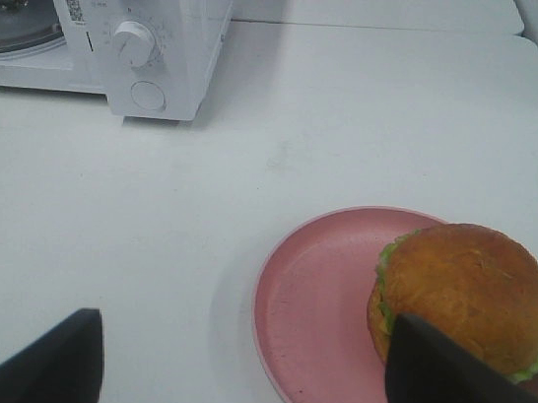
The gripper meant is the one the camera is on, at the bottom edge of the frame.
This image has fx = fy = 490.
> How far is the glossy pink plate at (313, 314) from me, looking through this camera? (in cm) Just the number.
38.0
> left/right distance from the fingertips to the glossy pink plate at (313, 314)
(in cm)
5.0 right
